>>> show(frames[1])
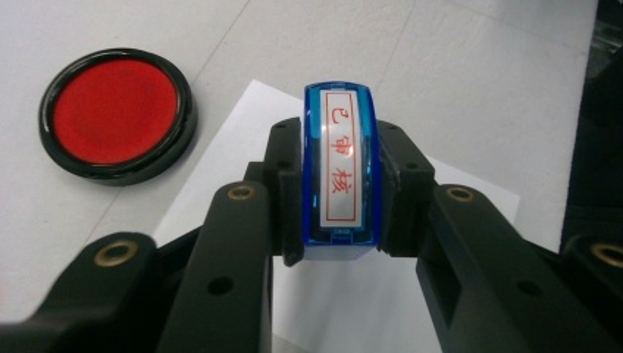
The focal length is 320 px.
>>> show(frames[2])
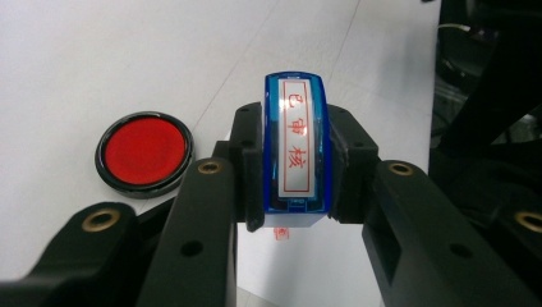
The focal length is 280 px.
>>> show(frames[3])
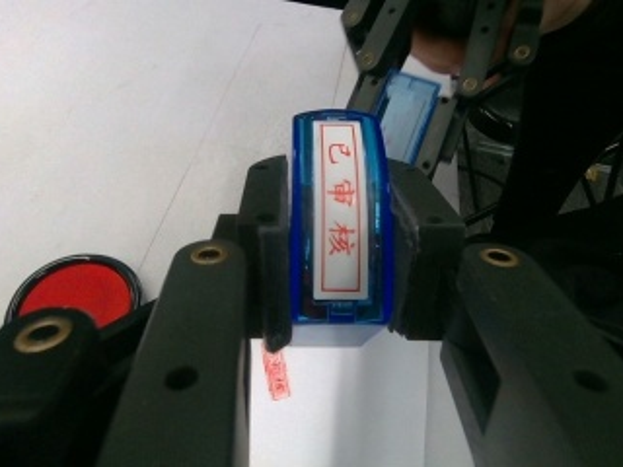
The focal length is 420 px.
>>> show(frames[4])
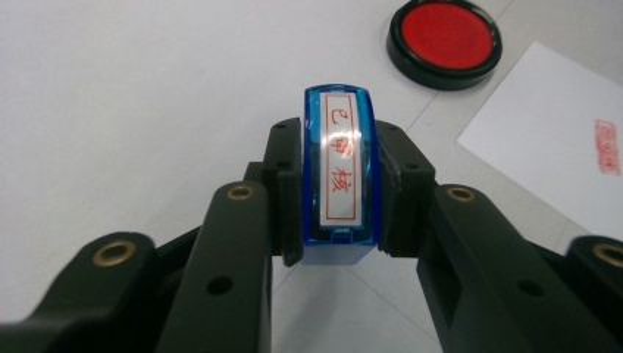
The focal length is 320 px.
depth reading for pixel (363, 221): 90mm.
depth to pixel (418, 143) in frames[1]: 164mm.
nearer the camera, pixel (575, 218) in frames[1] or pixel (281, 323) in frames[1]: Pixel (281, 323) in frames[1].
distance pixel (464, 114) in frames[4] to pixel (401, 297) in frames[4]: 111mm.
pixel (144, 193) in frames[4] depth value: 159mm.
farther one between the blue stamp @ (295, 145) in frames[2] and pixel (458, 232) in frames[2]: The blue stamp @ (295, 145) in frames[2].
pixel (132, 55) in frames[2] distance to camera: 264mm.
